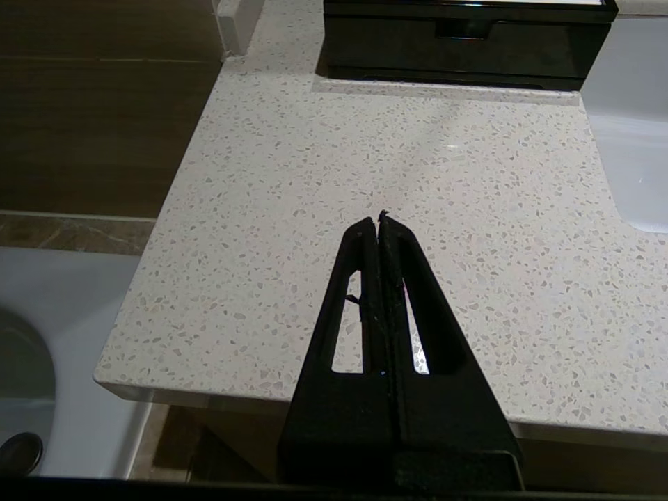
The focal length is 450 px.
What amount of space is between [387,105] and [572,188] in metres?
0.160

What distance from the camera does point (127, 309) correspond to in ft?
0.923

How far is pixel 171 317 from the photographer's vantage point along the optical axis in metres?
0.276

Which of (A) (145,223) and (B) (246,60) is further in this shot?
(A) (145,223)

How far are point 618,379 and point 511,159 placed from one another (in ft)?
0.561

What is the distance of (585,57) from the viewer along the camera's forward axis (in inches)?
13.96

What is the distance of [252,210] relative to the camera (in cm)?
32.2

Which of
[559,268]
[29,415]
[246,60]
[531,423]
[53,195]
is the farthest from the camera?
[29,415]

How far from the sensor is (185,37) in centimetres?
41.1

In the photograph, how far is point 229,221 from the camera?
1.043ft

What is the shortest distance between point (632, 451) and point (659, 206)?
1.046 feet

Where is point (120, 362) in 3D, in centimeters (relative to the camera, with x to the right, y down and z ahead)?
(-12.4, 6.5, 26.1)

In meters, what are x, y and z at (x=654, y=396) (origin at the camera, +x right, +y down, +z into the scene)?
(0.170, 0.077, 0.233)

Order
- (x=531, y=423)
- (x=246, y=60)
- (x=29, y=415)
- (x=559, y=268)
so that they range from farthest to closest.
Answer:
(x=29, y=415) → (x=246, y=60) → (x=559, y=268) → (x=531, y=423)

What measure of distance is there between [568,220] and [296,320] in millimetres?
194

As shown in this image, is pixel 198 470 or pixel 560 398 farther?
pixel 198 470

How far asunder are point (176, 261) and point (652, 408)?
0.290 m

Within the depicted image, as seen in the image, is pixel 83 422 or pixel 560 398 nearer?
pixel 560 398

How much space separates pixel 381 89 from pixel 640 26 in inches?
11.61

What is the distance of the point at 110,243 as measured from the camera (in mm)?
644

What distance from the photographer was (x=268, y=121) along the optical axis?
377 millimetres

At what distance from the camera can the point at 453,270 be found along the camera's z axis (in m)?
0.284

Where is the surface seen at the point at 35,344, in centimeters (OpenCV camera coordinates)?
(-38.1, 11.9, 57.3)
